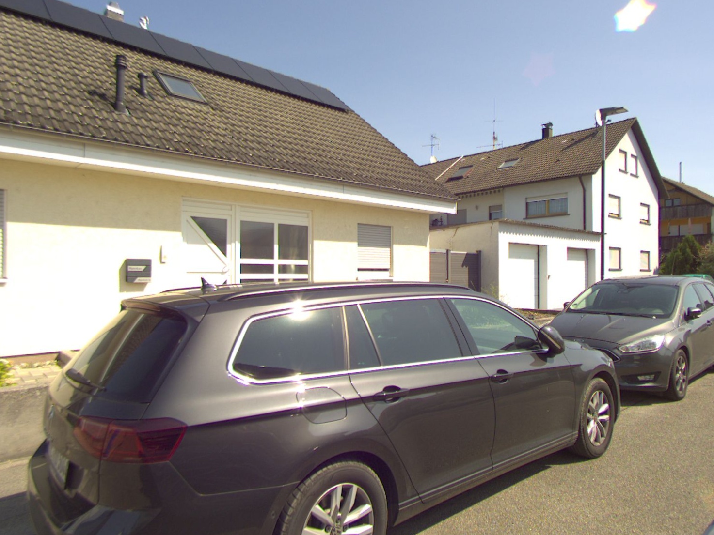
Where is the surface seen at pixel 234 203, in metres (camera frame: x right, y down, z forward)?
(-2.31, -1.17, 9.09)

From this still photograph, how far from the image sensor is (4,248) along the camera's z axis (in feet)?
22.1

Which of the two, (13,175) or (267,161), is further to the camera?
(267,161)

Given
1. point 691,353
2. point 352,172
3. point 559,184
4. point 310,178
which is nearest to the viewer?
point 691,353

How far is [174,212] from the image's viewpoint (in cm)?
829

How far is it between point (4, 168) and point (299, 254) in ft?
17.4

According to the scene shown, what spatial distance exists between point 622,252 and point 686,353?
78.7 ft

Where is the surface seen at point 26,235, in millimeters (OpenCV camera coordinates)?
(-4699, -441, 6856)

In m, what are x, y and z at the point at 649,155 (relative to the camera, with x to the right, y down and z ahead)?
(18.05, -6.66, 29.61)

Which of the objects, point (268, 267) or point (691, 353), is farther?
point (268, 267)

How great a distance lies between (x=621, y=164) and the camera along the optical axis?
26.9 metres

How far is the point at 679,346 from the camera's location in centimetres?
565

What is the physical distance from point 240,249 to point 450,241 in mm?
8139

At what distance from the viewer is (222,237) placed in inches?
353

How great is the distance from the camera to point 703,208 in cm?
4353

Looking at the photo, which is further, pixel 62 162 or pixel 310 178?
pixel 310 178

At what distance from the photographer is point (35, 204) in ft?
22.8

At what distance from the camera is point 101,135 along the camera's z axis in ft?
22.8

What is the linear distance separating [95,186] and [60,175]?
1.57 feet

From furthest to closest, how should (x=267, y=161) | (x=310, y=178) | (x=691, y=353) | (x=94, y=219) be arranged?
(x=310, y=178), (x=267, y=161), (x=94, y=219), (x=691, y=353)

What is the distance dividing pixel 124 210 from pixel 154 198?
54 cm

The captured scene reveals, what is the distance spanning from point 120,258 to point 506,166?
26.8m

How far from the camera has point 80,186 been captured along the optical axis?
24.0 feet
